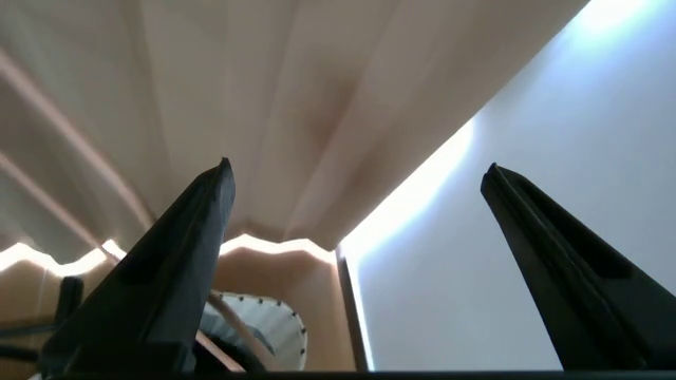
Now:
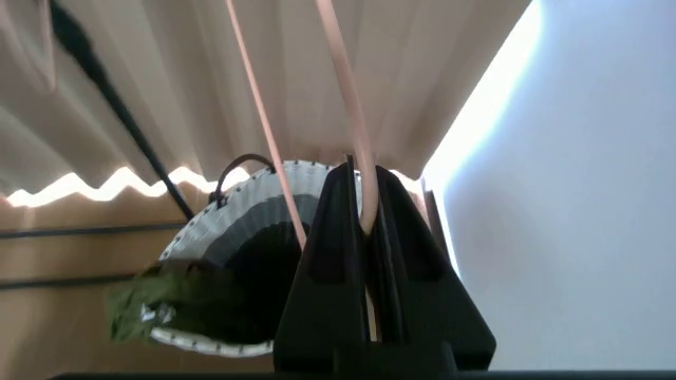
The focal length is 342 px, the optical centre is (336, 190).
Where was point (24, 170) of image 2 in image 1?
out of view
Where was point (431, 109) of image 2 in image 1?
[350, 190]
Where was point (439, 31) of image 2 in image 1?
[366, 127]
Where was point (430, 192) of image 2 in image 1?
[343, 261]
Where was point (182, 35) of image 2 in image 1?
out of view
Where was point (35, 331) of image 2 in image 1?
out of view
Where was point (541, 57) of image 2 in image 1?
[473, 173]
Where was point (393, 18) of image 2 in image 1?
[312, 113]
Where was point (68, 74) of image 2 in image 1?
out of view
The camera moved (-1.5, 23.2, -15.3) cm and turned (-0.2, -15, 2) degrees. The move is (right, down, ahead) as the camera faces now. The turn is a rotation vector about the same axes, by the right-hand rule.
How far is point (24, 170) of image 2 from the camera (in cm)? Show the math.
Match in image 1: out of view, so can't triangulate
Depth by eye ~ 104.1 cm
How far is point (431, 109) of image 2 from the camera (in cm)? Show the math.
Match in image 1: (350, 190)
Lens distortion: small
Without the rotation = (350, 190) rotated by (0.2, 15, -2) degrees = (443, 187)
Parallax in y = 187 - 109 = 78 px
Pixels from centre = 187 - 190 = -3 px
Depth = (focal length * move down - pixels from centre * move ahead) / parallax = (342 * 23.2 - (-3) * (-15.3)) / 78 = (7934.4 - 45.9) / 78 = 7888.5 / 78 = 101.1 cm
